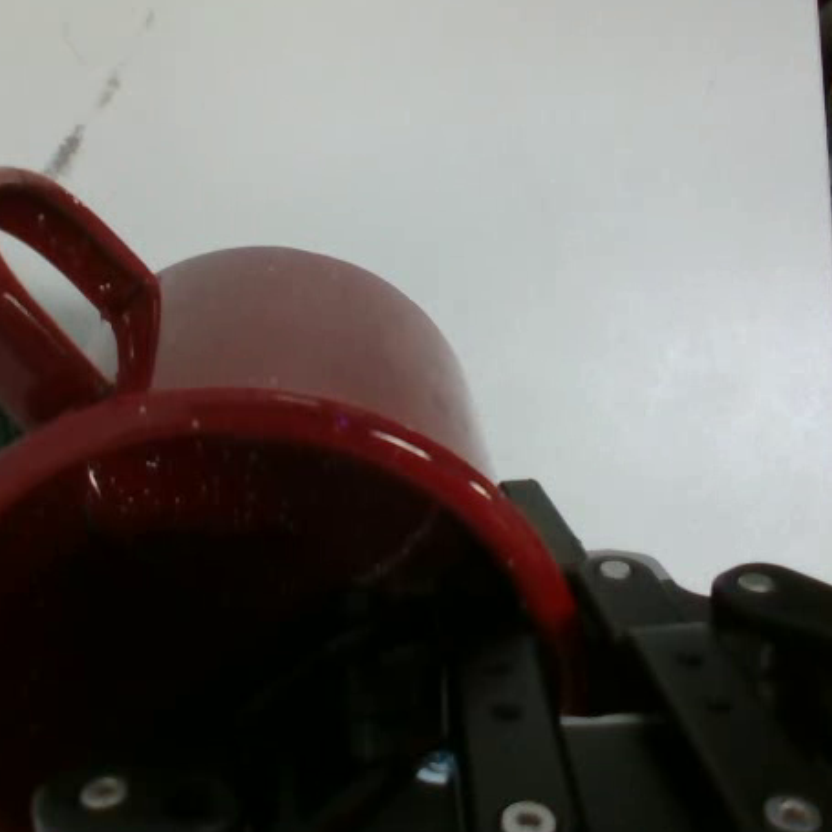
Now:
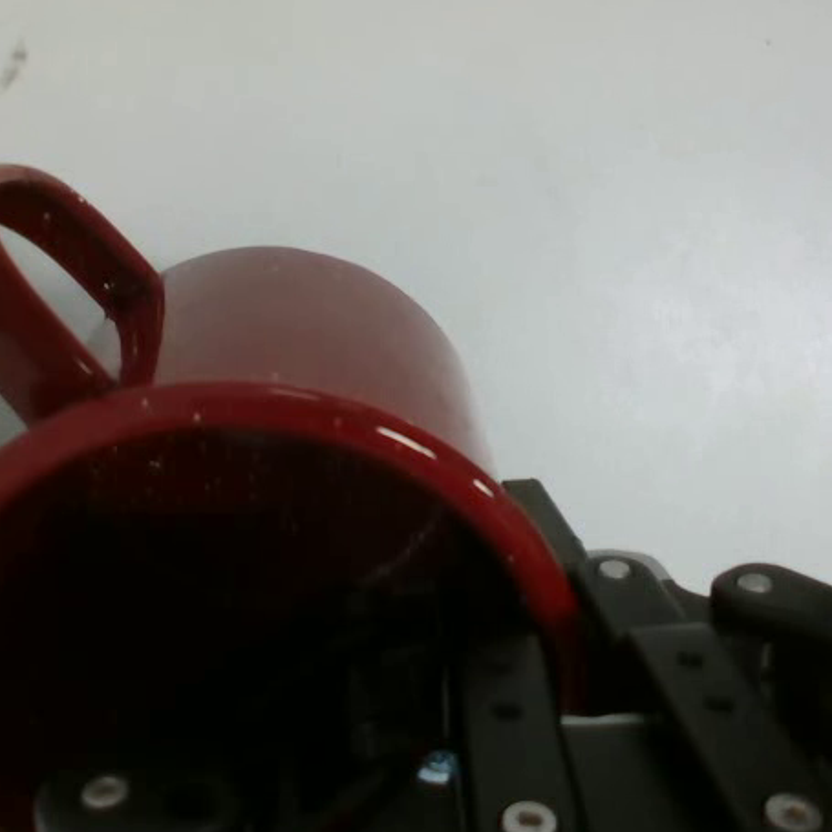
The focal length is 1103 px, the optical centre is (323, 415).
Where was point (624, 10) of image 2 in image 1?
[598, 59]
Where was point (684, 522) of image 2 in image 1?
[643, 473]
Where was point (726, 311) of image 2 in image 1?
[678, 301]
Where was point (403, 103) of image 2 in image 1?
[420, 128]
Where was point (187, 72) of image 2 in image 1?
[247, 99]
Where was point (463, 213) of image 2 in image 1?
[467, 216]
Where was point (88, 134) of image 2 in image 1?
[166, 146]
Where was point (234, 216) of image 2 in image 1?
[282, 215]
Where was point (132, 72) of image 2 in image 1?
[203, 98]
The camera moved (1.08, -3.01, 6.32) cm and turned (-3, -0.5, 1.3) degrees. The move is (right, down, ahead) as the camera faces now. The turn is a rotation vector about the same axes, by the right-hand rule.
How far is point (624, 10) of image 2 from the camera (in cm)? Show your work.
Same point in image 1: (598, 59)
Lens distortion: small
With the camera's turn undone = (598, 59) rotated by (3, 0.5, -1.3) degrees = (605, -13)
Shift in y = -13 − 10 = -23 px
Pixels from centre = -13 − 415 = -428 px
Depth = (focal length × move down − pixels from centre × move ahead) ÷ shift = (1103 × (-3.01) − (-428) × 6.32) ÷ (-23) = (-3320.03 − (-2704.96)) ÷ (-23) = -615.07 ÷ (-23) = 26.7 cm
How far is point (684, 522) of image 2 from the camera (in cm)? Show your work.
Same point in image 1: (643, 473)
Lens distortion: small
With the camera's turn undone = (643, 473) rotated by (3, 0.5, -1.3) degrees = (654, 408)
Shift in y = 408 − 522 = -114 px
Pixels from centre = 408 − 415 = -7 px
Depth = (focal length × move down − pixels from centre × move ahead) ÷ shift = (1103 × (-3.01) − (-7) × 6.32) ÷ (-114) = (-3320.03 − (-44.24)) ÷ (-114) = -3275.79 ÷ (-114) = 28.7 cm
